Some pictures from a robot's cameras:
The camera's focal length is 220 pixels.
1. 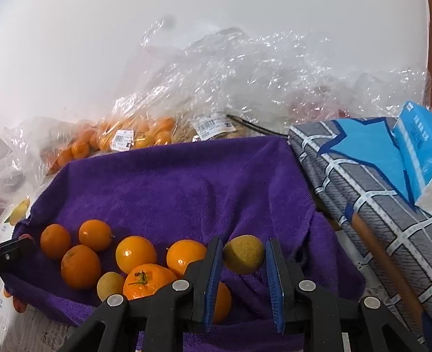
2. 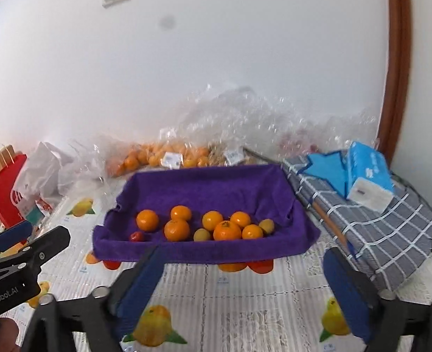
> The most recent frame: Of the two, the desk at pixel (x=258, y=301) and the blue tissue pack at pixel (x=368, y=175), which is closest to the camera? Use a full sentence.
Weighing the desk at pixel (x=258, y=301) against the blue tissue pack at pixel (x=368, y=175) for camera distance, the nearer is the desk.
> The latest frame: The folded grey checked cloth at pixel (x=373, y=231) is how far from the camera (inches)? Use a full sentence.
The distance from the camera to the folded grey checked cloth at pixel (x=373, y=231) is 10.9 in.
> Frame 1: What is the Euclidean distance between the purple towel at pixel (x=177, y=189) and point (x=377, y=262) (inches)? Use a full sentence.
Going straight from the purple towel at pixel (x=177, y=189) to point (x=377, y=262) covers 8.4 in.
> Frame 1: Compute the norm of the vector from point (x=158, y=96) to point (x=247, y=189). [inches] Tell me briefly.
The 3D distance between point (x=158, y=96) and point (x=247, y=189) comes to 10.1 in.
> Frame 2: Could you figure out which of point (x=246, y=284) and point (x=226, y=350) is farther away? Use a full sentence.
Given point (x=246, y=284) and point (x=226, y=350), the farther one from the lens is point (x=246, y=284).
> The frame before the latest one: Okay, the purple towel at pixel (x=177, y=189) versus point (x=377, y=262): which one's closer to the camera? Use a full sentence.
The purple towel at pixel (x=177, y=189) and point (x=377, y=262) differ in depth, and the closer of them is point (x=377, y=262).
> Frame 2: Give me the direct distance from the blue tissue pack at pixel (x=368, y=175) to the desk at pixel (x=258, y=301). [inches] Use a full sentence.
Measured in 3D, the distance from the blue tissue pack at pixel (x=368, y=175) to the desk at pixel (x=258, y=301) is 11.3 in.
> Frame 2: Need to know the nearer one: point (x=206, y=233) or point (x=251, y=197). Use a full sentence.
Looking at point (x=206, y=233) and point (x=251, y=197), the camera sits closer to point (x=206, y=233).
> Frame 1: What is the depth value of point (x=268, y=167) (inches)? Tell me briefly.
Point (x=268, y=167) sits 8.7 in from the camera.
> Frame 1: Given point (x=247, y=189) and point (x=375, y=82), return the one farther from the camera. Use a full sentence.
Comparing how far point (x=247, y=189) and point (x=375, y=82) are from the camera, the farther is point (x=375, y=82).
